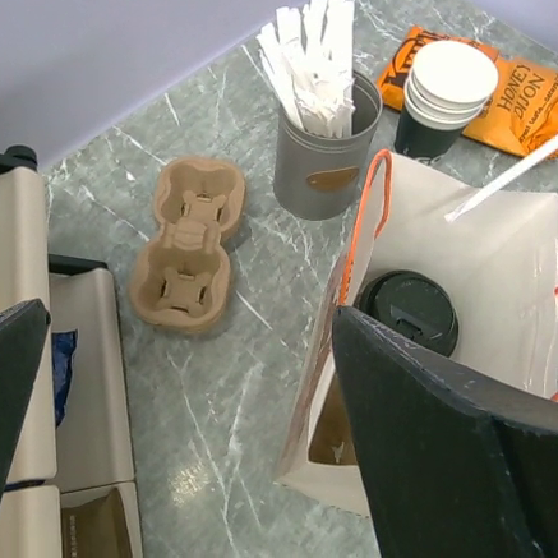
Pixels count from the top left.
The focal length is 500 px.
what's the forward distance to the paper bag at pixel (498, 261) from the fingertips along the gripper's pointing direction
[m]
The paper bag at pixel (498, 261) is 0.149 meters ahead.
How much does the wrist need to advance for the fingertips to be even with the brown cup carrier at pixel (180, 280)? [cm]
Around 26.5 centimeters forward.
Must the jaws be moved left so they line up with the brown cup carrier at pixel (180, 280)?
Yes.
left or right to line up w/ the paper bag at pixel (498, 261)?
Right, that's it.
